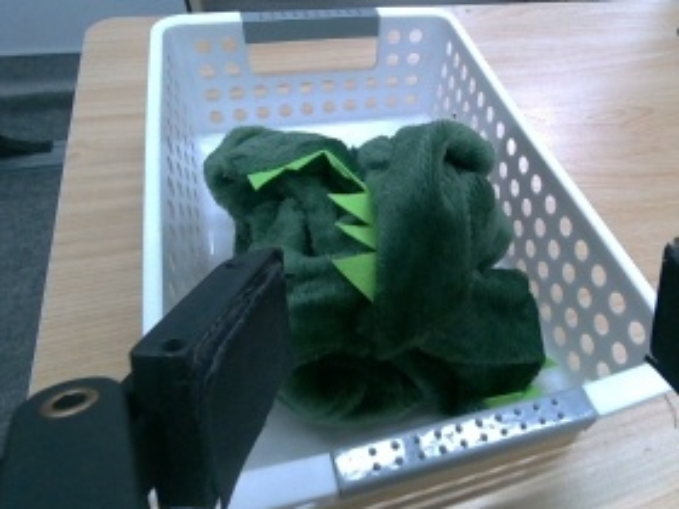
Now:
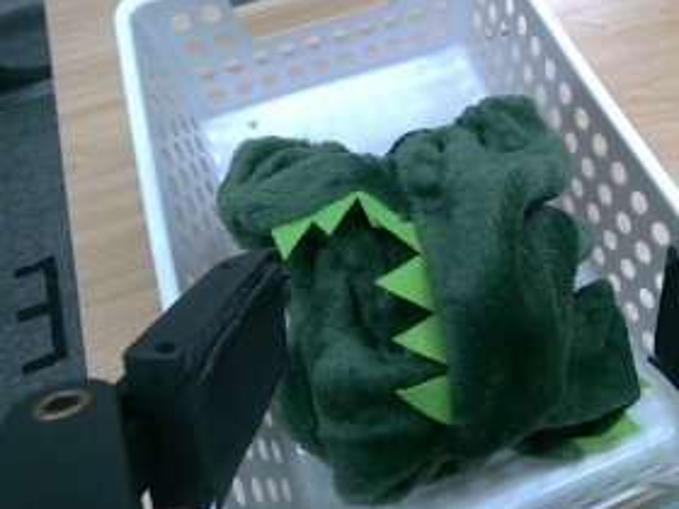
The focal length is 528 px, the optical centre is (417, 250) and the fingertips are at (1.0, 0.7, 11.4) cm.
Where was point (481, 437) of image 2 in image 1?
[395, 308]
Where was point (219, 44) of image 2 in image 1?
[228, 72]
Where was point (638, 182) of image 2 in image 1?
[563, 205]
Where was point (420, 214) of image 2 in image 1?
[371, 177]
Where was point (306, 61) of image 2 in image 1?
[296, 102]
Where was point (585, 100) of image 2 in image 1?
[515, 132]
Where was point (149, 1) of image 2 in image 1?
[180, 24]
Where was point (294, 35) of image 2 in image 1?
[290, 77]
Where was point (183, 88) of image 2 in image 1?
[190, 102]
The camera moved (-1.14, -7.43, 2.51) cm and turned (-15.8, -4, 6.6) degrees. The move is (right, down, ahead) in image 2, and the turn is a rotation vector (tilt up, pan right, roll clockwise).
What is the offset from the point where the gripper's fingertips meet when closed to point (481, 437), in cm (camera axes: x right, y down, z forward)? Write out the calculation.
Same point in image 1: (395, 308)
Lens distortion: small
Without the rotation = (395, 308) rotated by (15.8, 4, -6.6) degrees = (430, 162)
Disparity in y = 162 - 437 = -275 px
Pixels from centre = 162 - 250 = -88 px
Depth = (focal length * move down - pixels from centre * move ahead) / disparity = (528 * (-7.43) - (-88) * 2.51) / (-275) = (-3923.04 - (-220.88)) / (-275) = -3702.16 / (-275) = 13.5 cm
Right of the camera = (x - centre x) * depth / focal length = (481 - 417) * 13.5 / 528 = 1.6 cm
Down from the camera = (y - centre y) * depth / focal length = (437 - 250) * 13.5 / 528 = 4.8 cm
From the fingertips = (right, down, depth) - fingertips = (1.6, 4.8, 13.5) - (1.0, 0.7, 11.4) = (0.6, 4.1, 2.1) cm
Between the fingers? no
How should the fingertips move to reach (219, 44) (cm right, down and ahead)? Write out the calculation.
Same point in image 1: (228, 72)
Lens distortion: small
Without the rotation = (228, 72) rotated by (15.8, 4, -6.6) degrees = (216, -79)
Disparity in y = -79 - 44 = -123 px
Pixels from centre = -79 - 250 = -329 px
Depth = (focal length * move down - pixels from centre * move ahead) / disparity = (528 * (-7.43) - (-329) * 2.51) / (-123) = (-3923.04 - (-825.79)) / (-123) = -3097.25 / (-123) = 25.2 cm
Right of the camera = (x - centre x) * depth / focal length = (219 - 417) * 25.2 / 528 = -9.4 cm
Down from the camera = (y - centre y) * depth / focal length = (44 - 250) * 25.2 / 528 = -9.8 cm
From the fingertips = (right, down, depth) - fingertips = (-9.4, -9.8, 25.2) - (1.0, 0.7, 11.4) = (-10.4, -10.5, 13.8) cm
Between the fingers? no
